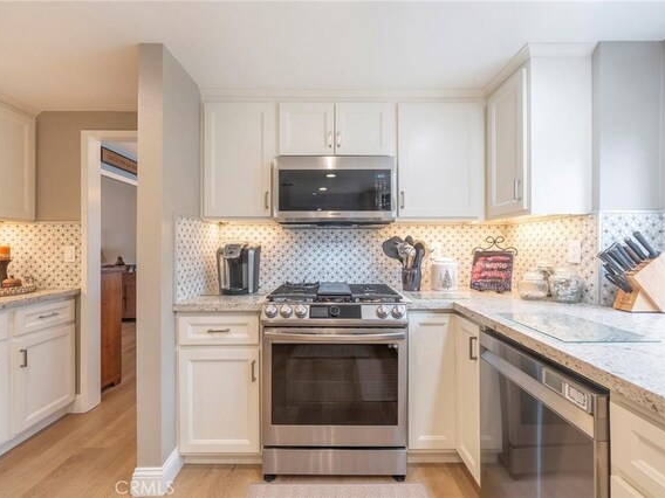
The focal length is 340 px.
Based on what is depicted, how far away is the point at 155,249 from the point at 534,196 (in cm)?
200

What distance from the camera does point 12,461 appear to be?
2.01 metres

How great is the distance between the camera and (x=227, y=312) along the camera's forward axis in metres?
1.90

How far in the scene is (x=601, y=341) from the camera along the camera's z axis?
1.08m

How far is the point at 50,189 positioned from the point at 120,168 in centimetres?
242

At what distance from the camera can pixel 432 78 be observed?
2098mm

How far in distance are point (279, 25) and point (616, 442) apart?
1956mm

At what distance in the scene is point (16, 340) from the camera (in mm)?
2063

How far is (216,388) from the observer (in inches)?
74.6

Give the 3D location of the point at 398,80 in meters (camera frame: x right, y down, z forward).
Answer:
(0.40, -1.04, 2.10)

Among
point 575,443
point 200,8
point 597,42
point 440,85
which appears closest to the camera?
point 575,443

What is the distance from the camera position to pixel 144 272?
1.73m

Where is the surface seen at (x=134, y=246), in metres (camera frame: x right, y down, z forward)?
(-3.56, -0.05, 6.14)

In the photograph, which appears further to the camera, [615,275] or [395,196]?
[395,196]

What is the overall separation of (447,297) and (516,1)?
148cm

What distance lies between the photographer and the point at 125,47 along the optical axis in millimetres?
1771

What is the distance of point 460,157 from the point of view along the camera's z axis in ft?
7.44

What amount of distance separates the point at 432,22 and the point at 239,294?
1.82m

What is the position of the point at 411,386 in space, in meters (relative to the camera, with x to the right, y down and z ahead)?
(0.44, 0.76, 1.91)

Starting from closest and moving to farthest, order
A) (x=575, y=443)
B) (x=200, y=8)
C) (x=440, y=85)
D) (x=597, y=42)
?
1. (x=575, y=443)
2. (x=200, y=8)
3. (x=597, y=42)
4. (x=440, y=85)

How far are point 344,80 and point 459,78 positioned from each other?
70 cm

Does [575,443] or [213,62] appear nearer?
[575,443]

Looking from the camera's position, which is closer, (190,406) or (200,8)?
(200,8)
